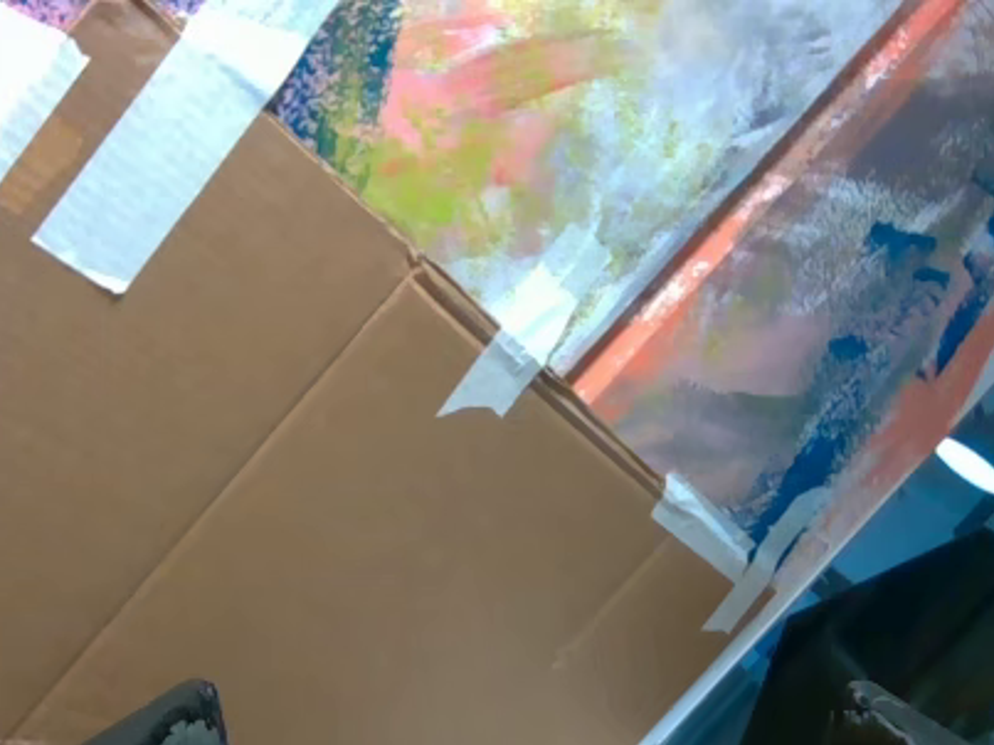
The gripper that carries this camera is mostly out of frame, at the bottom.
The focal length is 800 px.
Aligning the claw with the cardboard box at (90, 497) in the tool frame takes 24.9 cm left and 15.8 cm down.
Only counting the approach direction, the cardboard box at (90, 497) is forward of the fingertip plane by 32.9 cm.
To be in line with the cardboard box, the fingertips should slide 24.9 cm left.
